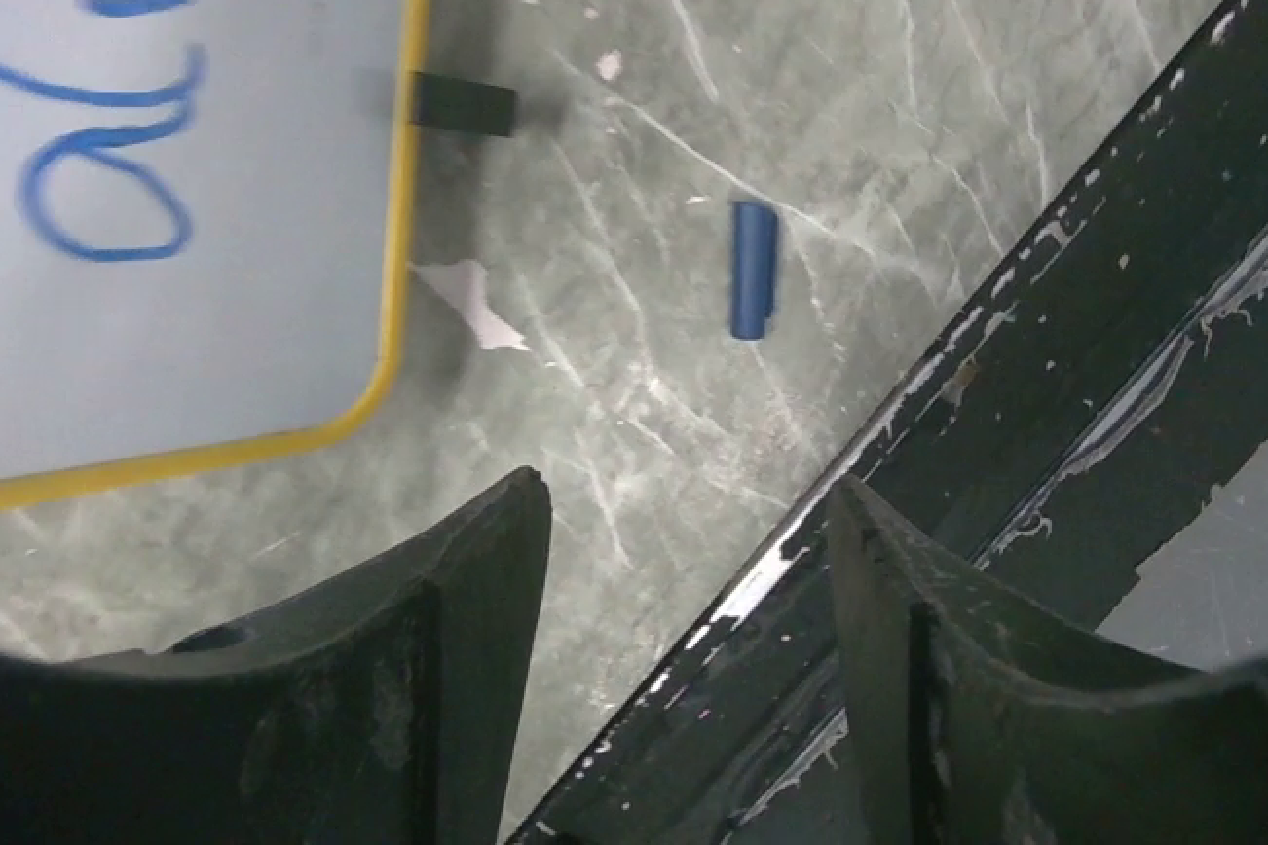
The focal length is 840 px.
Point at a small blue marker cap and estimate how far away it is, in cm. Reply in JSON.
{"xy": [756, 222], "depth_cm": 25.5}
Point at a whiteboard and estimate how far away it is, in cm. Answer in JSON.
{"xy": [158, 57], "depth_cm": 16.9}
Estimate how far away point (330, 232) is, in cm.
21.0
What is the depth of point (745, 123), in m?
0.255
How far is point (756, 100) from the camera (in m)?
0.253
